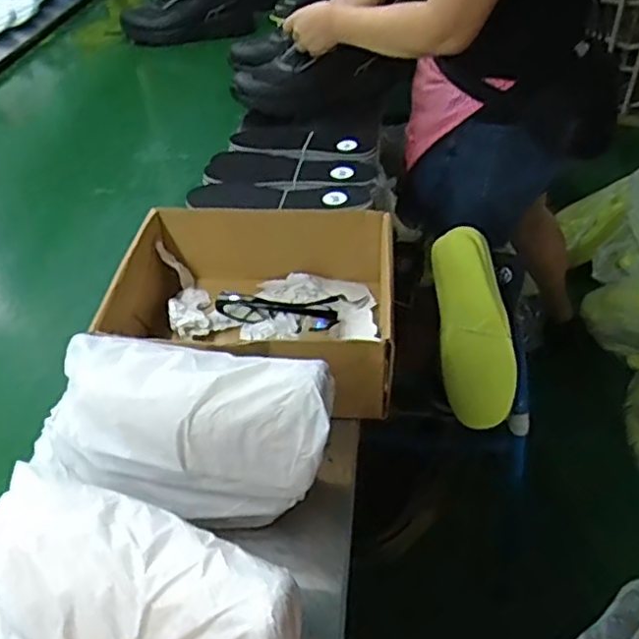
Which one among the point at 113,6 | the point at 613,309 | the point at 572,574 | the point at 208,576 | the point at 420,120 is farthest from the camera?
the point at 113,6

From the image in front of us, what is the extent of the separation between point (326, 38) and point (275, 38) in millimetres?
198

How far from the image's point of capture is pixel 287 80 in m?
1.083

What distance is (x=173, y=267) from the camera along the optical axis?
747 mm

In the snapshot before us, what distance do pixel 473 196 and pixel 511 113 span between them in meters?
0.150

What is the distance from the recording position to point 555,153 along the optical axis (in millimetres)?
1034

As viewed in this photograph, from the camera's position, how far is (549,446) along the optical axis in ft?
4.997

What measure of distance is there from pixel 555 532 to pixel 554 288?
58.1cm

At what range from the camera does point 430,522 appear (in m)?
1.448

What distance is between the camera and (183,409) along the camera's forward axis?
470 mm

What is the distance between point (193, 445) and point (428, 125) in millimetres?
789

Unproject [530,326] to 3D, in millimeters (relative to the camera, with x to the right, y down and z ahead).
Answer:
(527, 18, 1678)

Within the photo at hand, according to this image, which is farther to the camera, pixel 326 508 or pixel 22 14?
pixel 22 14

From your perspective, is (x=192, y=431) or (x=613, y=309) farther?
(x=613, y=309)

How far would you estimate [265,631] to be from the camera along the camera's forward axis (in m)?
0.361

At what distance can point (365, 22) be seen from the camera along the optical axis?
3.162 ft

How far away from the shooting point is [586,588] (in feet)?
4.592

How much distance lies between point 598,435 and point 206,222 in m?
1.165

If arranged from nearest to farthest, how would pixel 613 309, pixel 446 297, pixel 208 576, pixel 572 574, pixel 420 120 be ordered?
pixel 208 576
pixel 446 297
pixel 420 120
pixel 572 574
pixel 613 309

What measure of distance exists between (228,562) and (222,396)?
0.118 metres

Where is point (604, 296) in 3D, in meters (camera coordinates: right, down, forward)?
(0.693, -0.056, 1.634)

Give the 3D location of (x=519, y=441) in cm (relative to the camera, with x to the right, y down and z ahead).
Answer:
(30.9, 18.9, 103.7)
